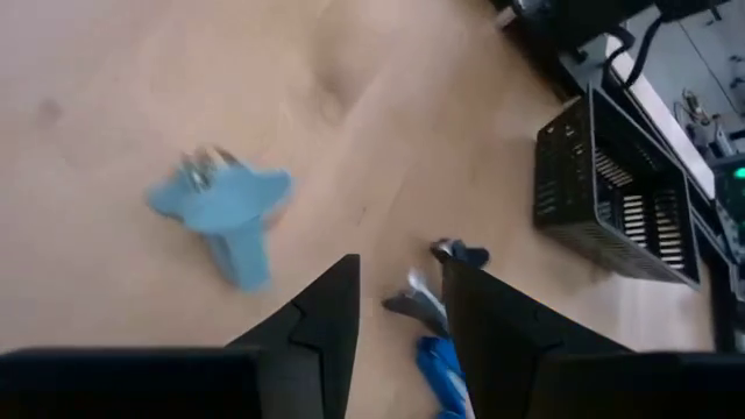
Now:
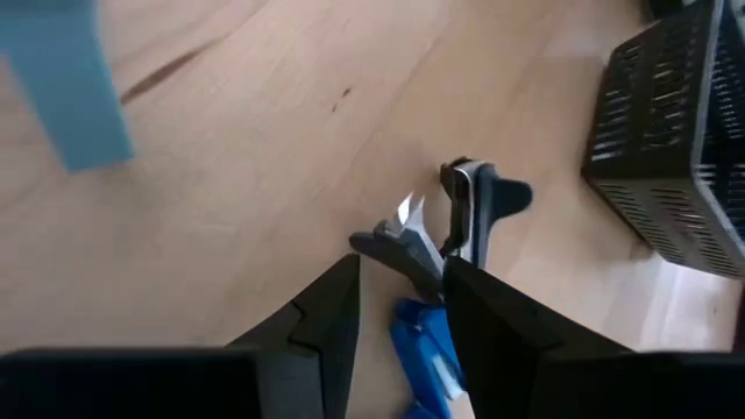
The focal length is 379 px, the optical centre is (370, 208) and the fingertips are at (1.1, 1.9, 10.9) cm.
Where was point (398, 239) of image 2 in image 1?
[413, 298]
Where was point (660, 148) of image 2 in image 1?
[577, 202]
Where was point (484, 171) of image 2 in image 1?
[458, 244]
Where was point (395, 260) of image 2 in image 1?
[413, 312]
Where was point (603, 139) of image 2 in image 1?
[542, 198]
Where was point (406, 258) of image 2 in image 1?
[420, 310]
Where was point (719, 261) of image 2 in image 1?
[653, 271]
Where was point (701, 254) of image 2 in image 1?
[639, 268]
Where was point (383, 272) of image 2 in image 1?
[405, 321]
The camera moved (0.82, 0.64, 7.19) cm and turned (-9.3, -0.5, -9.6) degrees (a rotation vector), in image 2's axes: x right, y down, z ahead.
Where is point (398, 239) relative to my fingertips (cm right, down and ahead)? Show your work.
Same point in image 1: (413, 298)
Lens distortion: small
With the camera's turn undone = (413, 298) rotated by (9.3, 0.5, 9.6) degrees = (405, 241)
Parallax in x = 405 - 398 = 7 px, too small to triangulate
Depth by eye ≈ 10.7 cm
Right of the camera = (x - centre x) × depth / focal length = (398 - 370) × 10.7 / 379 = 0.8 cm
Down from the camera = (y - centre y) × depth / focal length = (239 - 208) × 10.7 / 379 = 0.9 cm
From the fingertips = (right, down, depth) - fingertips = (0.8, 0.9, 10.7) - (1.1, 1.9, 10.9) = (-0.3, -1.0, -0.2) cm
Between the fingers? maybe
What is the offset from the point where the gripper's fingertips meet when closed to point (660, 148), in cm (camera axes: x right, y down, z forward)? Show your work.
Same point in image 1: (577, 202)
Lens distortion: small
With the camera's turn undone = (577, 202) rotated by (9.3, 0.5, 9.6) degrees = (586, 176)
Parallax in x = 586 - 660 = -74 px
Pixels from centre = 586 - 370 = 216 px
Depth = (focal length × move right - pixels from centre × move ahead) / parallax = (379 × 0.82 - 216 × 7.19) / (-74) = (310.78 - 1553.04) / (-74) = -1242.26 / (-74) = 16.8 cm
Right of the camera ≈ 13.0 cm
Down from the camera ≈ -2.7 cm
From the fingertips = (right, down, depth) - fingertips = (13.0, -2.7, 16.8) - (1.1, 1.9, 10.9) = (11.9, -4.6, 5.9) cm
Between the fingers? no
